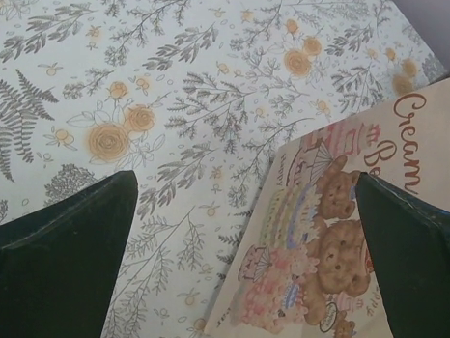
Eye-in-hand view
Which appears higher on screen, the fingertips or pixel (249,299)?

The fingertips

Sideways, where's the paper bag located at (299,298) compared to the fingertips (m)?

Right: 0.04 metres

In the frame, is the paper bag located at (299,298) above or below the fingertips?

Below

